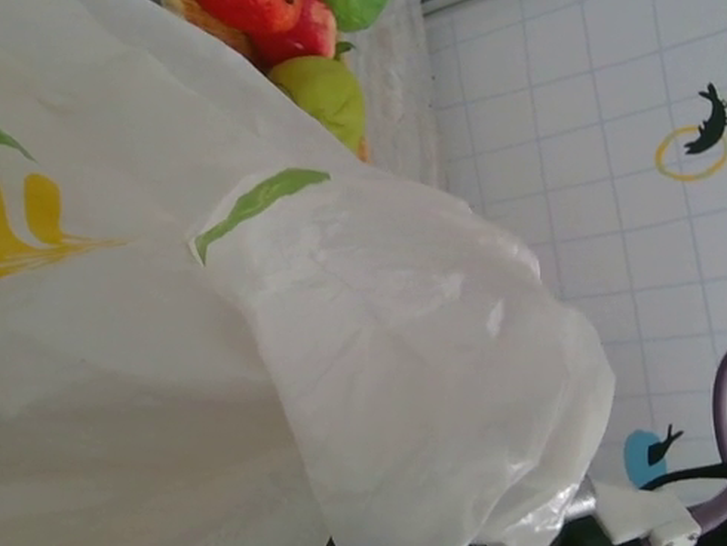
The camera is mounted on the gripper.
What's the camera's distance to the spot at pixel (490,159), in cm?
about 80.4cm

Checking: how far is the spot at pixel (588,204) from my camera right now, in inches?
about 29.4in

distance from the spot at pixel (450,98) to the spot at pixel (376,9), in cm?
about 41.7cm

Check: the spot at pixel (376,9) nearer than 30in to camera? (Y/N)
Y

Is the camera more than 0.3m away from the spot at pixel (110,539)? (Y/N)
N

